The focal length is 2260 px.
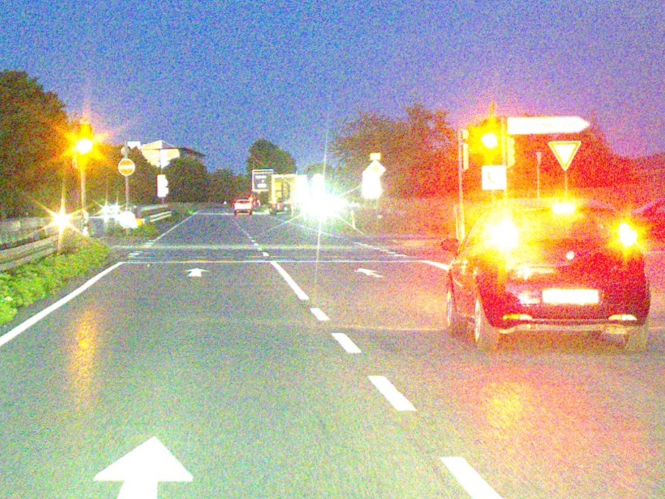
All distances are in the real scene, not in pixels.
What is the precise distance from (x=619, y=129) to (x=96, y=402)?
169 feet

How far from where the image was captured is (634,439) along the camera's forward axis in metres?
14.2

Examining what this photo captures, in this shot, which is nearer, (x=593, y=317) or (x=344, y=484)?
(x=344, y=484)

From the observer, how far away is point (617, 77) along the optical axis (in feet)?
194

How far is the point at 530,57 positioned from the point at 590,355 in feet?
150

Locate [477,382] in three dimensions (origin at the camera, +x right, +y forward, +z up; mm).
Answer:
(1164, 18267, -1064)

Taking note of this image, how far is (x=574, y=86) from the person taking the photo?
66.8 meters

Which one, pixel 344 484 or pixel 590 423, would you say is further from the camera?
pixel 590 423

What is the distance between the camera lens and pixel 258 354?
2140 centimetres

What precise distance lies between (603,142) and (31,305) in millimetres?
33707

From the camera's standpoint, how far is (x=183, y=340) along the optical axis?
23.3m

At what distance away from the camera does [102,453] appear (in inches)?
518

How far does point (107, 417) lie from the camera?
15255 millimetres

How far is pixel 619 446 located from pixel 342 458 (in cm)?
181

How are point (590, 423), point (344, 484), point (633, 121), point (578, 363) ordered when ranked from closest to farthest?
point (344, 484)
point (590, 423)
point (578, 363)
point (633, 121)

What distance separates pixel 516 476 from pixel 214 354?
30.5 feet

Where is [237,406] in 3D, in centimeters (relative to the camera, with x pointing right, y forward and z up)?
(-68, 1617, -111)

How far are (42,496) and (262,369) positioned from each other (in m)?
8.34

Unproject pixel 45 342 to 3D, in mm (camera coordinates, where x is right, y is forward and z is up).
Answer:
(-2919, 22886, -936)

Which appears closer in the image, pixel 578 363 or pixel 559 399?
pixel 559 399

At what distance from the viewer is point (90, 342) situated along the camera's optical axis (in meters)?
23.0

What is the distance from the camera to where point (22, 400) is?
16408 millimetres

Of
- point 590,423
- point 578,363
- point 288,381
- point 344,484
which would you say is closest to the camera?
point 344,484
